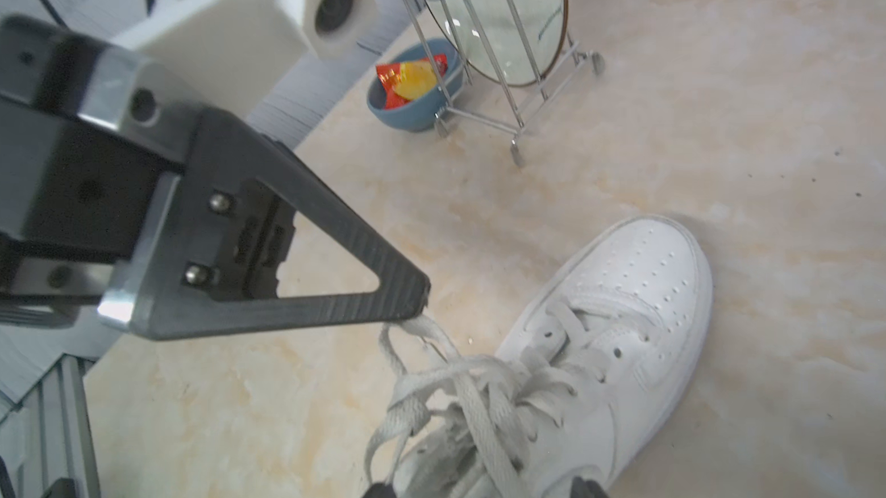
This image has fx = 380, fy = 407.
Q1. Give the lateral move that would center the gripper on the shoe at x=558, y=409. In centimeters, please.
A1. 2.7 cm right, roughly.

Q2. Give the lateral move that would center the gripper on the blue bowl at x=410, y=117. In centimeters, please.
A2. 8.1 cm left, roughly.

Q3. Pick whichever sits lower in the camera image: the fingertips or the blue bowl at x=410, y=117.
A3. In the camera image, the fingertips appear lower than the blue bowl at x=410, y=117.

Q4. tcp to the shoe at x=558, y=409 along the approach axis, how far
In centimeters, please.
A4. Roughly 4.4 cm.

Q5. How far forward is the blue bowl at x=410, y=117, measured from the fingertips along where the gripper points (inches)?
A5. The blue bowl at x=410, y=117 is 14.3 in ahead.

